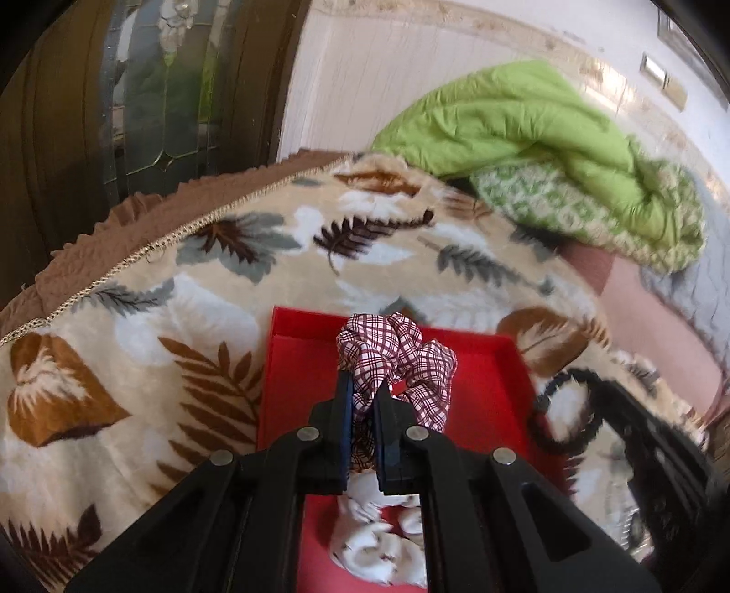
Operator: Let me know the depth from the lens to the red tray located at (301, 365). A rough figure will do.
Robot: The red tray located at (301, 365) lies at roughly 21 cm from the camera.
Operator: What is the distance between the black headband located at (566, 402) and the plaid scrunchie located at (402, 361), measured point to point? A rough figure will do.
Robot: The distance of the black headband located at (566, 402) from the plaid scrunchie located at (402, 361) is about 28 cm.
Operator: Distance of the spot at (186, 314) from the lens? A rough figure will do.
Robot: The estimated depth of the spot at (186, 314) from the camera is 21 cm.
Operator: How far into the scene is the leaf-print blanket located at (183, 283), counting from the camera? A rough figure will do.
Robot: Relative to the camera, the leaf-print blanket located at (183, 283) sits at a depth of 23 cm.
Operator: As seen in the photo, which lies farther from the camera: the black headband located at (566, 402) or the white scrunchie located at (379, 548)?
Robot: Seen from the camera, of the black headband located at (566, 402) and the white scrunchie located at (379, 548) the further one is the black headband.
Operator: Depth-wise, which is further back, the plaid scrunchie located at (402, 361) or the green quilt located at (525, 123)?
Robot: Of the plaid scrunchie located at (402, 361) and the green quilt located at (525, 123), the one farther from the camera is the green quilt.
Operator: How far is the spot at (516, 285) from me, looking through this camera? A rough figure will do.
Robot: The spot at (516, 285) sits 33 cm from the camera.
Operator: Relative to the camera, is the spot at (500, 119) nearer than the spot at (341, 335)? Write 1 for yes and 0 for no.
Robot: 0
